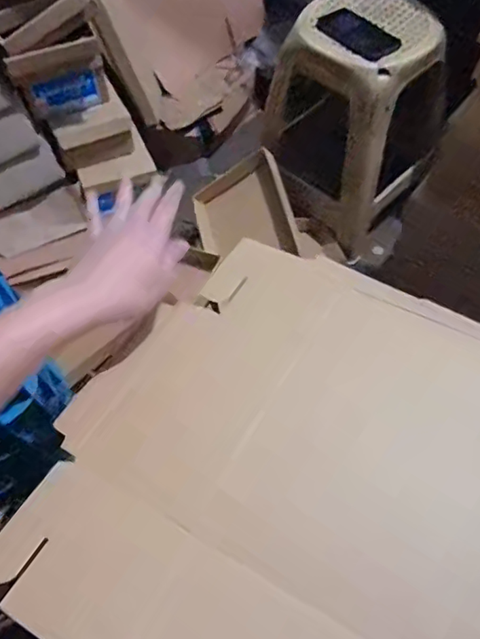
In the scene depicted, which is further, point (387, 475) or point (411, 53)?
point (411, 53)

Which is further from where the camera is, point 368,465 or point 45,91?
point 45,91

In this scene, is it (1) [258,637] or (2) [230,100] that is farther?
(2) [230,100]

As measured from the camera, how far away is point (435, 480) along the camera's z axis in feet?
2.065

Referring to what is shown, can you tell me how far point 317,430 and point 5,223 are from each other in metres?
0.889

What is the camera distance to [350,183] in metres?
1.135

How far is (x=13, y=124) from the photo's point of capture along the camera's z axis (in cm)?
105.5

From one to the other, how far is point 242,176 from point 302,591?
34.29 inches

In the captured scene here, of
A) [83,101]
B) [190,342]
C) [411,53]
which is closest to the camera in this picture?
[190,342]

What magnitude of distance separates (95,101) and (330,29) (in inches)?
19.55

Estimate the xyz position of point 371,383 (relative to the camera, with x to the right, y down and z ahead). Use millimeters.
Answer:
(172, 84, 701)

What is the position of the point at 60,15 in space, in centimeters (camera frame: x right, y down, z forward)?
(-31.8, -53.9, 94.8)

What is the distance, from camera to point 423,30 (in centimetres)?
99.0

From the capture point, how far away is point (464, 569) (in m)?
0.562

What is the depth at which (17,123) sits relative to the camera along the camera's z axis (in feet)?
3.476

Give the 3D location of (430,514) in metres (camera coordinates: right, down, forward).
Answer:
(0.219, 0.224, 0.616)

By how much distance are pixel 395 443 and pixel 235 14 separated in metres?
1.256

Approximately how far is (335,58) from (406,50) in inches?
5.09

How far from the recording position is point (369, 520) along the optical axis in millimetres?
652

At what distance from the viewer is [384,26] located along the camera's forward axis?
101.1 centimetres

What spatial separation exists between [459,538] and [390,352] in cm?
22.6

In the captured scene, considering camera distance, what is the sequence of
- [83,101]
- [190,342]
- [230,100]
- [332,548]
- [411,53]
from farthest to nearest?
1. [230,100]
2. [83,101]
3. [411,53]
4. [332,548]
5. [190,342]

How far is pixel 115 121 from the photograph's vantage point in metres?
1.142
